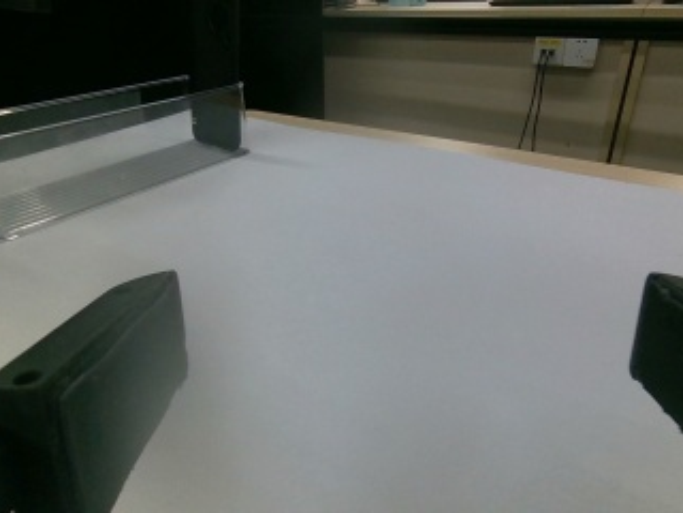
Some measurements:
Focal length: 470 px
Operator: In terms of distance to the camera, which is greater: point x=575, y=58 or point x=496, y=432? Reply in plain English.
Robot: In this photo, of point x=575, y=58 and point x=496, y=432, the more distant one is point x=575, y=58.
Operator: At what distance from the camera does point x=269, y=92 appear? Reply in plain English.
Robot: Relative to the camera, point x=269, y=92 sits at a depth of 145.2 cm.
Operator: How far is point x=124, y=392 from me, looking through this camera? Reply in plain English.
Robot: The distance from the camera to point x=124, y=392 is 7.1 cm.
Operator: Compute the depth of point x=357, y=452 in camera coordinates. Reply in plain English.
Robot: The range from the camera to point x=357, y=452 is 18.2 cm.
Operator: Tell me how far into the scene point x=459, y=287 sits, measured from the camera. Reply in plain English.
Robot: Looking through the camera, point x=459, y=287 is about 27.2 cm away.
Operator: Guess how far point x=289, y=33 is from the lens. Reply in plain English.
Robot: Measured from the camera, point x=289, y=33 is 146.1 cm away.
